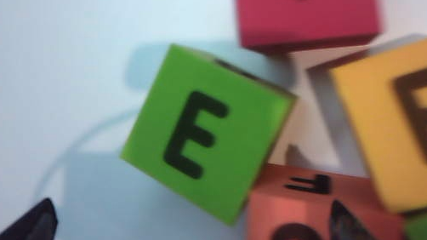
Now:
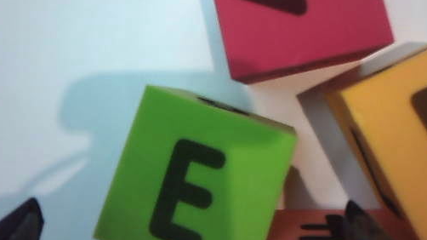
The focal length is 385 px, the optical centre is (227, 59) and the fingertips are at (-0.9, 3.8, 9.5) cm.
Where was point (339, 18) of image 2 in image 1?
[336, 5]
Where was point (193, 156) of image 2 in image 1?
[202, 105]
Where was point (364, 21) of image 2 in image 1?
[357, 11]
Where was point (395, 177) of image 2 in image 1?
[366, 146]
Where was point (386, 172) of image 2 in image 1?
[359, 140]
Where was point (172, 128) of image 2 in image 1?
[188, 81]
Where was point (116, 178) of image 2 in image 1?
[141, 114]
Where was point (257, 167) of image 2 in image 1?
[253, 121]
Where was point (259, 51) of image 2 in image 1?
[265, 27]
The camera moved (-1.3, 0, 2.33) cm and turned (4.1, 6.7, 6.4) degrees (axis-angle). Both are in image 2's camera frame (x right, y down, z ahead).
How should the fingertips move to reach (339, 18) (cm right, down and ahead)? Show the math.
In image 1: (336, 5)
Lens distortion: small
With the camera's turn undone = (336, 5) rotated by (-4.1, -6.7, -6.4) degrees = (283, 25)
Shift in x = 283 − 339 = -56 px
Pixels from centre = 283 − 227 = 56 px
Depth = (focal length × move right − pixels from centre × move ahead) ÷ shift = (385 × (-1.3) − 56 × 2.33) ÷ (-56) = (-500.5 − 130.48) ÷ (-56) = -630.98 ÷ (-56) = 11.3 cm
Right of the camera = (x − centre x) × depth ÷ focal length = (339 − 227) × 11.3 ÷ 385 = 3.3 cm
Down from the camera = (y − centre y) × depth ÷ focal length = (18 − 59) × 11.3 ÷ 385 = -1.2 cm
Offset = (right, down, depth) − fingertips = (3.3, -1.2, 11.3) − (-0.9, 3.8, 9.5) = (4.2, -5.0, 1.8) cm
Between the fingers? no
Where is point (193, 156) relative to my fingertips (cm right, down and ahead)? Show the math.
In image 1: (202, 105)
Lens distortion: small
With the camera's turn undone = (202, 105) rotated by (-4.1, -6.7, -6.4) degrees = (163, 139)
Shift in x = 163 − 193 = -30 px
Pixels from centre = 163 − 227 = -64 px
Depth = (focal length × move right − pixels from centre × move ahead) ÷ shift = (385 × (-1.3) − (-64) × 2.33) ÷ (-30) = (-500.5 − (-149.12)) ÷ (-30) = -351.38 ÷ (-30) = 11.7 cm
Right of the camera = (x − centre x) × depth ÷ focal length = (193 − 227) × 11.7 ÷ 385 = -1.0 cm
Down from the camera = (y − centre y) × depth ÷ focal length = (156 − 59) × 11.7 ÷ 385 = 2.9 cm
Offset = (right, down, depth) − fingertips = (-1.0, 2.9, 11.7) − (-0.9, 3.8, 9.5) = (-0.1, -0.9, 2.2) cm
Between the fingers? no
